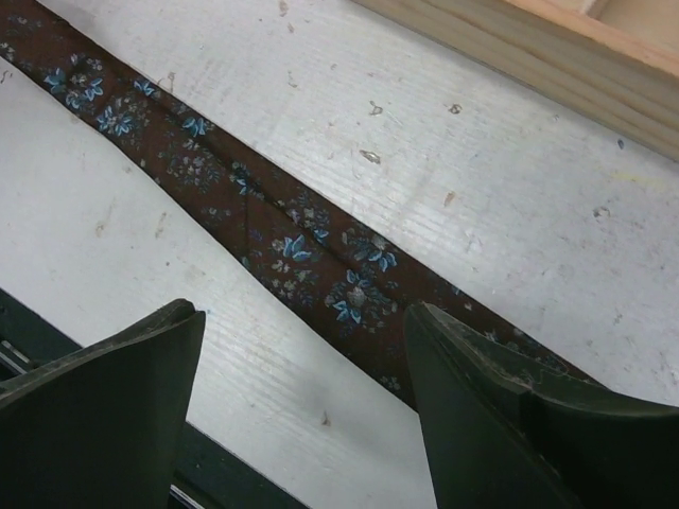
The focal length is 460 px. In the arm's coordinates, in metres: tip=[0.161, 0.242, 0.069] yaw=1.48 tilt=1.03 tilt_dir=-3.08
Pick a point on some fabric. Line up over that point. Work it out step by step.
Fabric: at (346, 280)
Going straight down, the gripper lands at: (337, 312)
Offset right in the picture ~ 0.004 m
Offset up in the picture ~ 0.014 m
Picture right, in the arm's axes = (cos(yaw), sin(yaw)) = (cos(1.48), sin(1.48)) = (0.091, 0.996)
Picture up, in the arm's axes = (-sin(yaw), cos(yaw)) = (-0.996, 0.091)
Move = offset right * picture right + offset up * picture up = 0.004 * (0.091, 0.996) + 0.014 * (-0.996, 0.091) = (-0.014, 0.005) m
Goal = tip + move = (0.161, 0.242) + (-0.014, 0.005) = (0.147, 0.247) m
Length of the move = sqrt((-0.014)**2 + 0.005**2) = 0.015 m
Lined up to begin with (within 0.02 m)? 0.015 < 0.02, so yes
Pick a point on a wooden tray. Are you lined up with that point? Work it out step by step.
Wooden tray: at (649, 63)
Going straight down, the gripper lands at: (337, 312)
Offset right in the picture ~ 0.115 m
Offset up in the picture ~ 0.083 m
Picture right, in the arm's axes = (cos(yaw), sin(yaw)) = (cos(1.48), sin(1.48)) = (0.091, 0.996)
Picture up, in the arm's axes = (-sin(yaw), cos(yaw)) = (-0.996, 0.091)
Move = offset right * picture right + offset up * picture up = 0.115 * (0.091, 0.996) + 0.083 * (-0.996, 0.091) = (-0.072, 0.122) m
Goal = tip + move = (0.161, 0.242) + (-0.072, 0.122) = (0.089, 0.364) m
Length of the move = sqrt((-0.072)**2 + 0.122**2) = 0.142 m
Lined up (within 0.02 m)? 0.142 >= 0.02, so no
